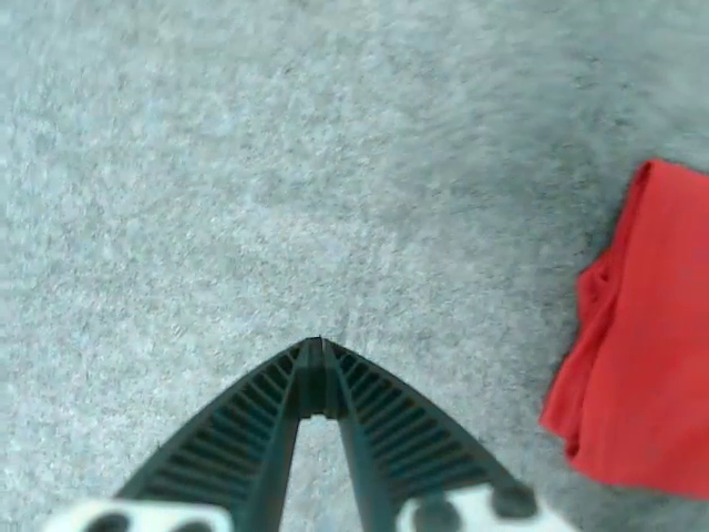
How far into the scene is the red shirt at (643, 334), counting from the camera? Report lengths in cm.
24.6 centimetres.
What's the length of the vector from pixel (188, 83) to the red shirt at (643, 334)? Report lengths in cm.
26.7 centimetres.
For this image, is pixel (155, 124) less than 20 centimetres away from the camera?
Nope.
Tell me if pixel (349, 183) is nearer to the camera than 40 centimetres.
Yep.
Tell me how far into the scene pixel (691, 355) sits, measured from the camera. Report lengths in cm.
24.5 centimetres.
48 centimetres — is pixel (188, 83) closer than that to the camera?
Yep.
